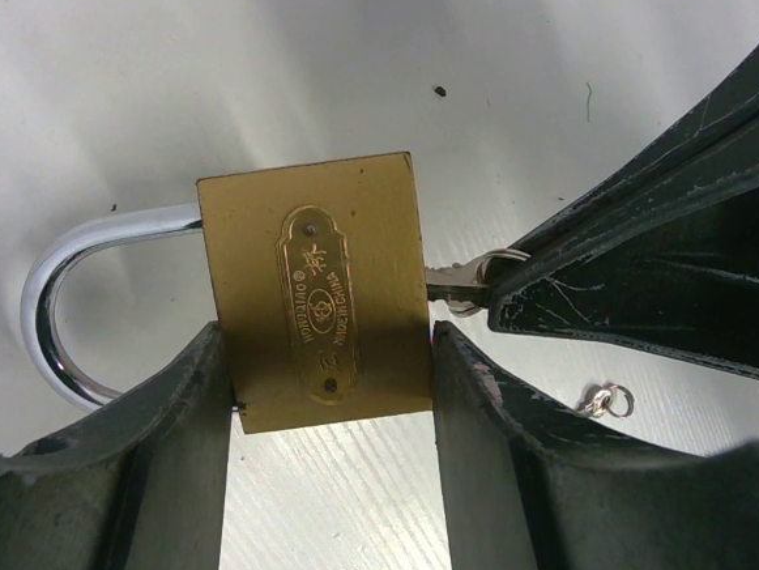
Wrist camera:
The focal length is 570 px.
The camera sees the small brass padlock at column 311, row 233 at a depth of 12.9 cm.
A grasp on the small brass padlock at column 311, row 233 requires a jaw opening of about 4.9 cm.
